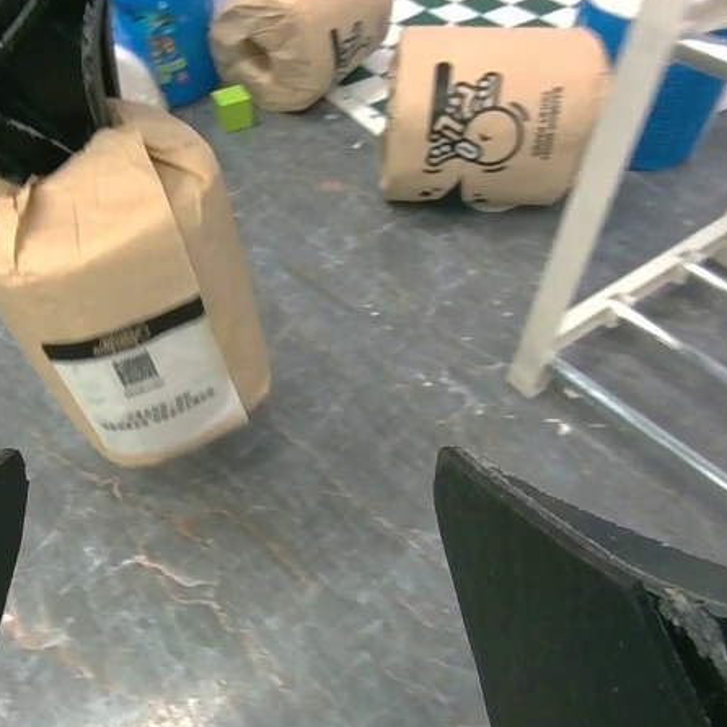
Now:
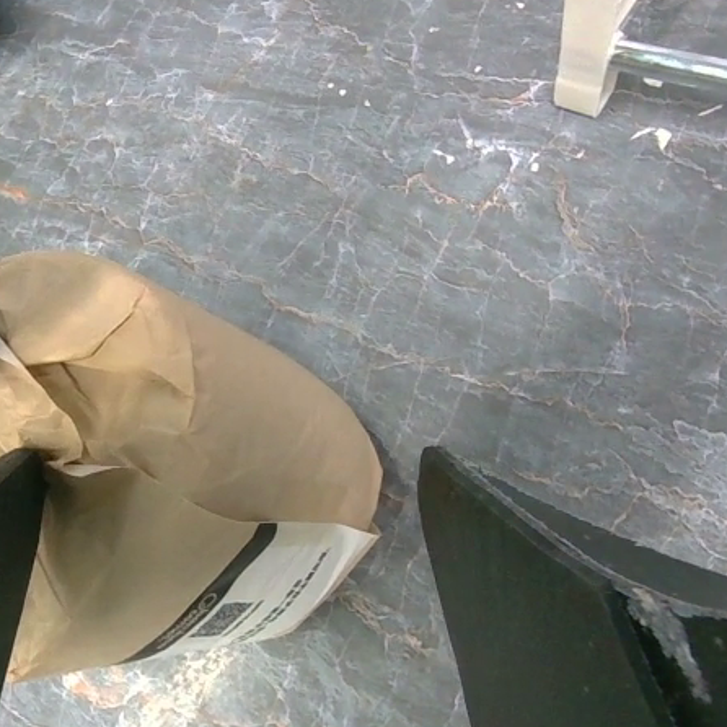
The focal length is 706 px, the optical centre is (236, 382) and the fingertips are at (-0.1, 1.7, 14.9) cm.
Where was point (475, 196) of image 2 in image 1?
[434, 413]
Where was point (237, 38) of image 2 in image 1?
[318, 250]
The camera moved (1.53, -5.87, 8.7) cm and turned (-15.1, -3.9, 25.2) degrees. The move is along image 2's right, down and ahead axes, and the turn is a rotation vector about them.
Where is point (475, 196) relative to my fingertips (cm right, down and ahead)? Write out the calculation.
Same point in image 1: (434, 413)
Lens distortion: small
Corrected for the turn = (434, 413) rotated by (15.1, 3.9, -25.2) degrees = (447, 124)
Disparity in y = 124 − 196 = -72 px
Pixels from centre = 124 − 382 = -258 px
Depth = (focal length × move down − pixels from centre × move ahead) / disparity = (706 × (-5.87) − (-258) × 8.7) / (-72) = (-4144.22 − (-2244.6)) / (-72) = -1899.62 / (-72) = 26.4 cm
Right of the camera = (x − centre x) × depth / focal length = (475 − 236) × 26.4 / 706 = 8.9 cm
Down from the camera = (y − centre y) × depth / focal length = (196 − 382) × 26.4 / 706 = -7.0 cm
Offset = (right, down, depth) − fingertips = (8.9, -7.0, 26.4) − (-0.1, 1.7, 14.9) = (9.0, -8.7, 11.5) cm
Between the fingers? no
